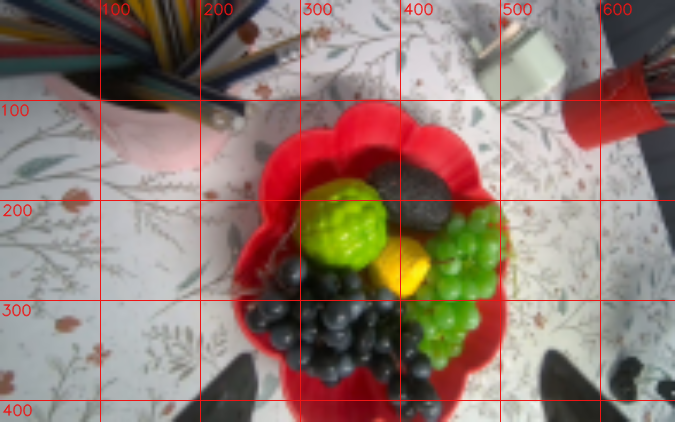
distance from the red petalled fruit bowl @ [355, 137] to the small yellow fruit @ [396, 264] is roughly 11.2 centimetres
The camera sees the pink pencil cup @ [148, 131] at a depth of 20.0 centimetres.
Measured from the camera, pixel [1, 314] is 24.8 centimetres away.
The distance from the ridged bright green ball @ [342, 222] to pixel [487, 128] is 26.7 centimetres.
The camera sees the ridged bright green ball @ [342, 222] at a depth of 24.8 centimetres.
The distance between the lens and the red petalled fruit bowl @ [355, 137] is 30.8 centimetres.
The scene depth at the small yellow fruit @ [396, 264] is 28.3 centimetres.
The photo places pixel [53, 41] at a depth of 16.9 centimetres.
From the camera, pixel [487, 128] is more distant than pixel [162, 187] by 12.3 centimetres.
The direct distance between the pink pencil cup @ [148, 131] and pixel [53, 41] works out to 5.0 centimetres.
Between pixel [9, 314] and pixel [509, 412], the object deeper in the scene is pixel [509, 412].
